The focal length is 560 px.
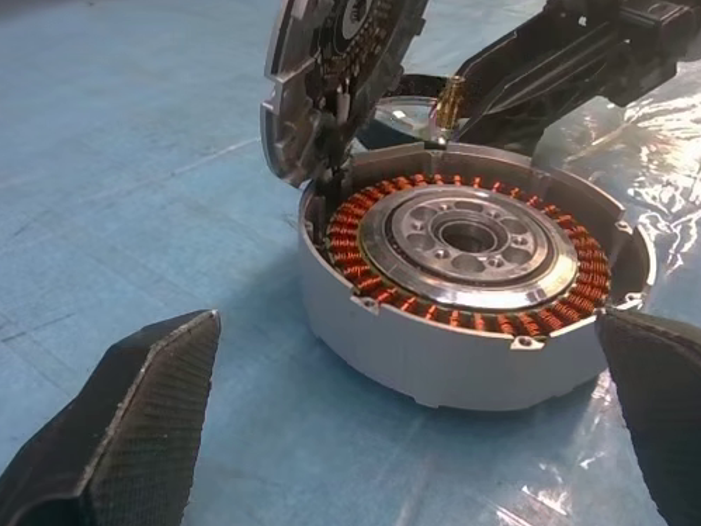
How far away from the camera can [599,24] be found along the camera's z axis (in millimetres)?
219

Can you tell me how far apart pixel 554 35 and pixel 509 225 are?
0.125 metres

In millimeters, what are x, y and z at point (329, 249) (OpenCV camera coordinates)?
(-5, -3, 149)

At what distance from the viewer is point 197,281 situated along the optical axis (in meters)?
0.172

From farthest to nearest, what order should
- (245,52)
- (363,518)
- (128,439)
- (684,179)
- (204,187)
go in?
1. (245,52)
2. (684,179)
3. (204,187)
4. (363,518)
5. (128,439)

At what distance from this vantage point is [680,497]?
7.6cm

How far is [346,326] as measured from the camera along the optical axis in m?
0.130

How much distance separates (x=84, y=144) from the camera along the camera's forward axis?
241 mm

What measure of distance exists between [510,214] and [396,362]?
0.064 meters

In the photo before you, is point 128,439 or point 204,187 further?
point 204,187

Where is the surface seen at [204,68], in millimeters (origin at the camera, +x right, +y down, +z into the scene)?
(-85, -114, 327)

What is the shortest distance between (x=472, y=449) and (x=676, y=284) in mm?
105

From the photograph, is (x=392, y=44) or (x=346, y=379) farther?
(x=392, y=44)

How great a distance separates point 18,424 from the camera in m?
0.129

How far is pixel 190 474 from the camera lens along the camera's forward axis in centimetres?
9.0

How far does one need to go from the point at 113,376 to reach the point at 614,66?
0.217 m

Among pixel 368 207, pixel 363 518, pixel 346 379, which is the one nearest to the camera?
pixel 363 518

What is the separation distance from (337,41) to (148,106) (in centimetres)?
17.3

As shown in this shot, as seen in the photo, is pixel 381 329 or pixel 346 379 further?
pixel 346 379

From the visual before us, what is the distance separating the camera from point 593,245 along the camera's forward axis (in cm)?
15.7

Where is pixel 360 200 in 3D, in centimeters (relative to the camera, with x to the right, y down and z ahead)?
(0.3, -1.9, 16.9)

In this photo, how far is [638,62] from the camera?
21.5 centimetres

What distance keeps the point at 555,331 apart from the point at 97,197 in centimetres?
16.9
